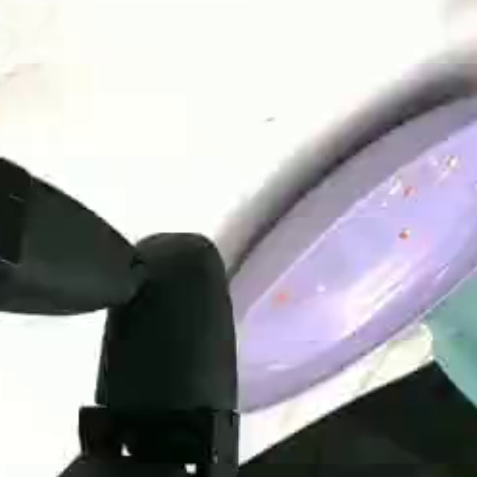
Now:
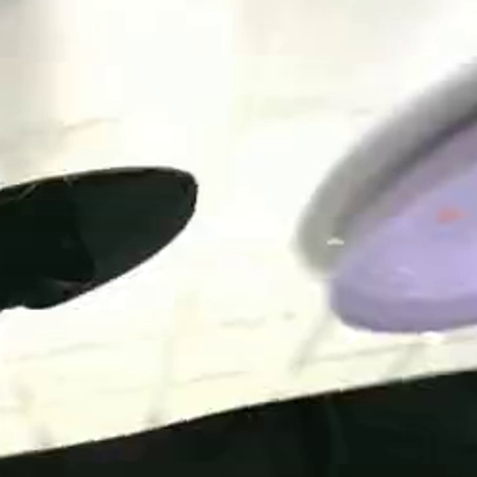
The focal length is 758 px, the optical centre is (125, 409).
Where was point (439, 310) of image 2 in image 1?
[303, 373]
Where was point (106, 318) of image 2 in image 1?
out of view
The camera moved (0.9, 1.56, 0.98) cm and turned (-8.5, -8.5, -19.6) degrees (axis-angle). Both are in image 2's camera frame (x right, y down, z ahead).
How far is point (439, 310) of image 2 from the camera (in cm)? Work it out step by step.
Match in image 1: (303, 373)
Lens distortion: small
With the camera's turn undone = (303, 373) rotated by (8.5, 8.5, 19.6) degrees = (450, 342)
Disparity in y = 342 - 310 = 32 px
Pixels from centre = 342 - 409 = -67 px
Depth = (focal length * move down - pixels from centre * move ahead) / disparity = (758 * 1.56 - (-67) * 0.98) / 32 = (1182.48 - (-65.66)) / 32 = 1248.14 / 32 = 39.0 cm
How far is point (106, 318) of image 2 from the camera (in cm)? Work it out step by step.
Match in image 1: out of view, so can't triangulate
Estimated depth ≈ 37.1 cm
